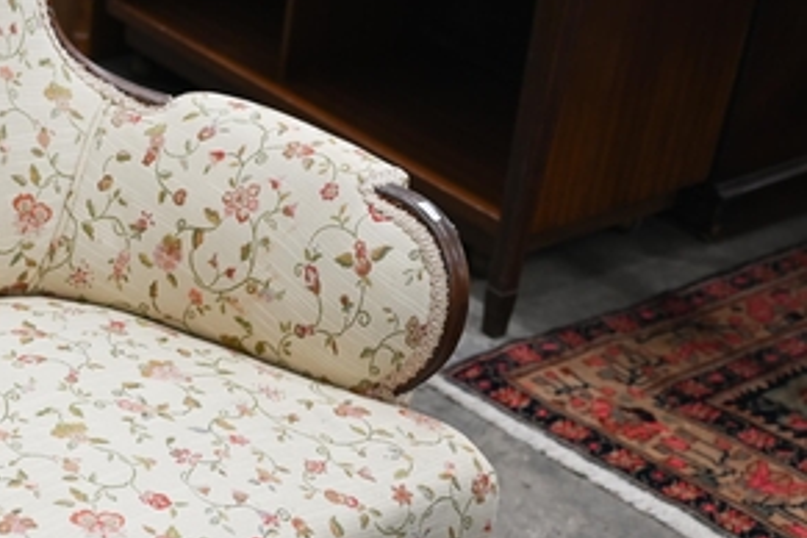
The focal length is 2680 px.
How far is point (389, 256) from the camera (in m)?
2.224
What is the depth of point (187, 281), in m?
2.331
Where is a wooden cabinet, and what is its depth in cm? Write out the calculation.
Position in the image: (478, 87)
Edges: (62, 20), (805, 137)
Size in pixels = √((805 − 62)² + (137 − 20)²) = 752 px
True size ≈ 93.3 cm
Distance from the camera = focal length × true size / size in pixels = 2680 × 93.3 / 752 = 332.5 cm
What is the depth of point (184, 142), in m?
2.333
